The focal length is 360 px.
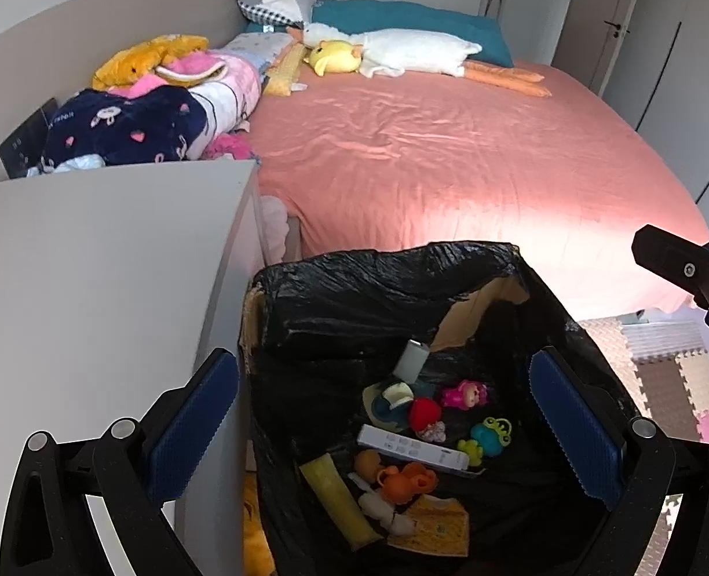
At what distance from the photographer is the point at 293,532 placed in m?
0.22

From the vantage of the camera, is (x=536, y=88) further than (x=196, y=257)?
Yes

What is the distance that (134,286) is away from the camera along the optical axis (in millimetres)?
237

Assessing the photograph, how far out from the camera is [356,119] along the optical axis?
0.96m

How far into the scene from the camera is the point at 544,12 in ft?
8.80

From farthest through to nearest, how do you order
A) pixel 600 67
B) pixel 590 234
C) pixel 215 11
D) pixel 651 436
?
1. pixel 600 67
2. pixel 215 11
3. pixel 590 234
4. pixel 651 436

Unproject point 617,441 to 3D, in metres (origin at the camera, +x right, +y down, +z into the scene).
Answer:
(0.058, 0.036, 0.059)

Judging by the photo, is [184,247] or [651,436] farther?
[184,247]

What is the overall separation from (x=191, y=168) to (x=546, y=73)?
6.460 feet

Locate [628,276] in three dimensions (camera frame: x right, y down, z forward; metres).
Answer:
(0.854, -0.019, 0.880)

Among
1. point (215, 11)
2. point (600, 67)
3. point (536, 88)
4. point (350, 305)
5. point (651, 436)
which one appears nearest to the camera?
point (651, 436)

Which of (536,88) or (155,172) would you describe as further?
(536,88)

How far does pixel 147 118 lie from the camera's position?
16.52 inches

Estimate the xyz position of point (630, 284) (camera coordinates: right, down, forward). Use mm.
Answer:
(893, 6, 909)

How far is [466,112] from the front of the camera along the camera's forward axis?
3.457 feet

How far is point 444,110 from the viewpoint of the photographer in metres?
1.05

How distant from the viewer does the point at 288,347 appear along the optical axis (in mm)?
409

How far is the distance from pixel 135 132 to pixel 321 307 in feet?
1.21

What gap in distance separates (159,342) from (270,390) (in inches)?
6.57

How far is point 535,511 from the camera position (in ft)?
1.16

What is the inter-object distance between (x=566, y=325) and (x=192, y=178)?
1.342 ft

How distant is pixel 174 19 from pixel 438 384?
1.22m

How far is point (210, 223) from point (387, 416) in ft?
1.13
